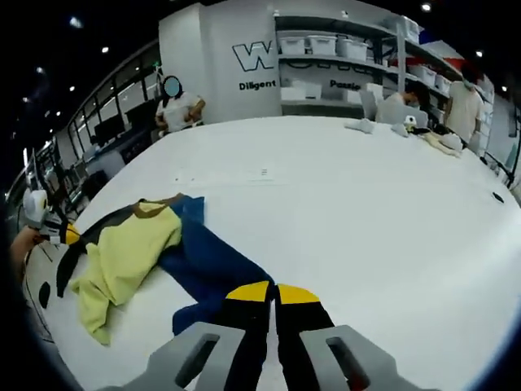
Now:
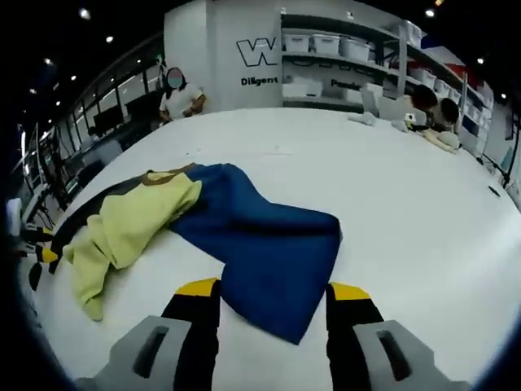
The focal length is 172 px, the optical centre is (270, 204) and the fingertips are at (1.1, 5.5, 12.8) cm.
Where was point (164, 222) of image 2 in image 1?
[155, 261]
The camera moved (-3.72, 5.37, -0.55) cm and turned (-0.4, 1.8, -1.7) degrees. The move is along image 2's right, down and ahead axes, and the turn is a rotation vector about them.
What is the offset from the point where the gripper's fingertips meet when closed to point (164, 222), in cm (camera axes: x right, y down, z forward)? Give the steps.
Same point in image 1: (155, 261)
Lens distortion: too large to triangulate
Depth ~ 18.5 cm
Right of the camera ~ -13.1 cm
Down from the camera ~ 2.3 cm
Offset = (right, down, depth) - fingertips = (-13.1, 2.3, 18.5) - (1.1, 5.5, 12.8) = (-14.2, -3.2, 5.7) cm
If I closed now, would that point be between the fingertips? no
